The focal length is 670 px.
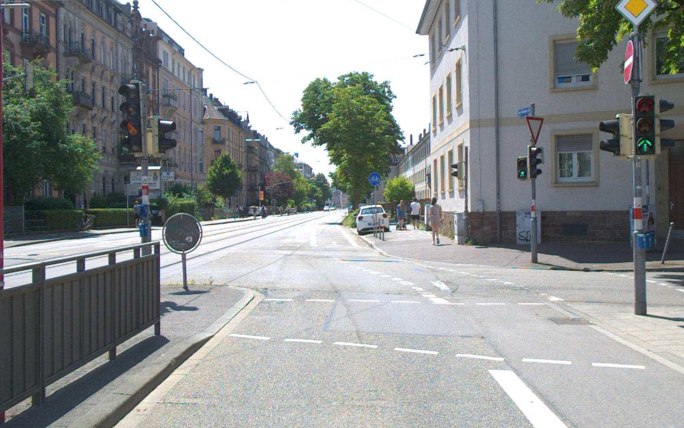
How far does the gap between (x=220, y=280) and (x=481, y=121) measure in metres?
12.7

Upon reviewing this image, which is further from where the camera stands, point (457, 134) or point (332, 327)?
point (457, 134)

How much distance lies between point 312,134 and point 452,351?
57868mm

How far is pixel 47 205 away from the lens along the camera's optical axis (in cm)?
4596

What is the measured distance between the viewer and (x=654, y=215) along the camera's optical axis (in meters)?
18.7

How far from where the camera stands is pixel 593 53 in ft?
51.8

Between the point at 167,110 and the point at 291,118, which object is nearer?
the point at 291,118

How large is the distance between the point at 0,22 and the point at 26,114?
34781 mm

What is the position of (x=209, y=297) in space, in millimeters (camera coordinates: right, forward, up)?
(-2133, 10872, -1280)

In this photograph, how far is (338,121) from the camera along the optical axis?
52.2m

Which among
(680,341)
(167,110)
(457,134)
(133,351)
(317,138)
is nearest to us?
(133,351)

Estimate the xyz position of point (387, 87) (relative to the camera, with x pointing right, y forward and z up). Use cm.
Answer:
(427, 6303, 1134)

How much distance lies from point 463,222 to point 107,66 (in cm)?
4663

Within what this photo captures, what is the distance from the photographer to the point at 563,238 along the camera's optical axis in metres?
22.0

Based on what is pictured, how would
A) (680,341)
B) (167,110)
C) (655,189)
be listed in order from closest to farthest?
(680,341) → (655,189) → (167,110)

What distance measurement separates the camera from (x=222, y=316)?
9326mm

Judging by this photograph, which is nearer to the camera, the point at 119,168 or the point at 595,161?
the point at 595,161

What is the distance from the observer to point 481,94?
22.9 m

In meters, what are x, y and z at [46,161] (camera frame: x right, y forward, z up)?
(-15.49, 35.54, 2.64)

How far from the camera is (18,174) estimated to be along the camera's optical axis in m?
34.8

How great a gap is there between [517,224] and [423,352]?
16045 mm

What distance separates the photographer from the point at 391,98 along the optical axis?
208ft

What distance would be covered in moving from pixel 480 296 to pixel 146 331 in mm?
6185
